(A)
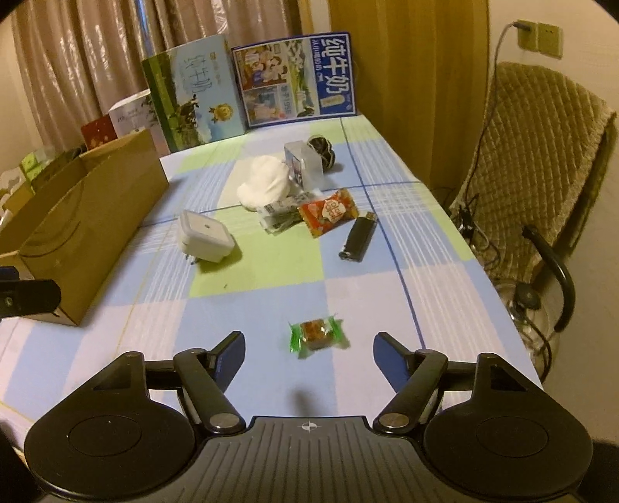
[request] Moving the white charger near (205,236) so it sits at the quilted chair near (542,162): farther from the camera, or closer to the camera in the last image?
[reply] farther
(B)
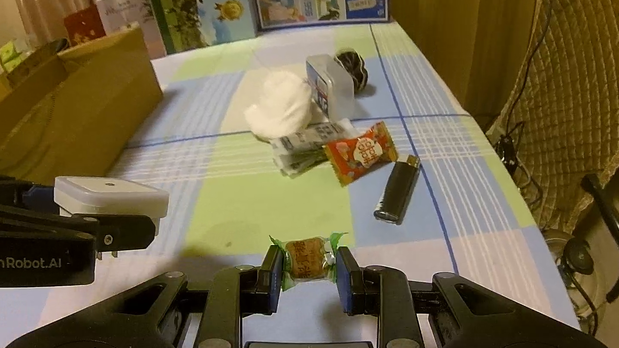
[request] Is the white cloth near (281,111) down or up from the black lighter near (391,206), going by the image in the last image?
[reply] up
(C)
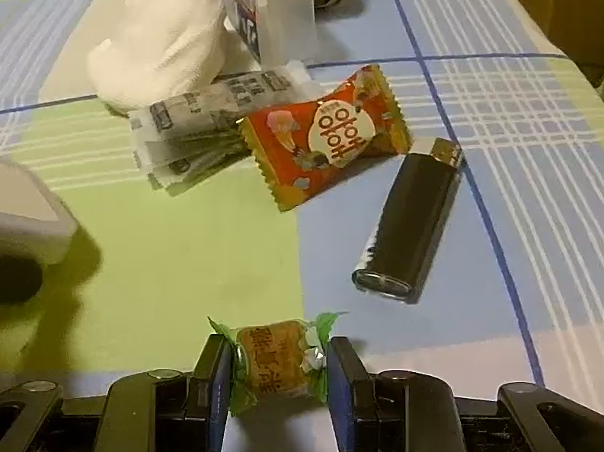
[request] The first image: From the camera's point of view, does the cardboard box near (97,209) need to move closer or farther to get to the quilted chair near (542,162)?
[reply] farther
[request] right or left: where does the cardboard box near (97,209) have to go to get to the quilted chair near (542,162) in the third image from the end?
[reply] right
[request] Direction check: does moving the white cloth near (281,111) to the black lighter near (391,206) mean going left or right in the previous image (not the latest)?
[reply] right
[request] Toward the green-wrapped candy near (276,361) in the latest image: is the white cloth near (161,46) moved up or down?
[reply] down
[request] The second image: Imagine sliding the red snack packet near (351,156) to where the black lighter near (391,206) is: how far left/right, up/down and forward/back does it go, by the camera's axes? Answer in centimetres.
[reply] right: 2.9 cm, then down: 4.4 cm, then back: 3.5 cm
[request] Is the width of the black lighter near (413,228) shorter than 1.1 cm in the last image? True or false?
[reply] false
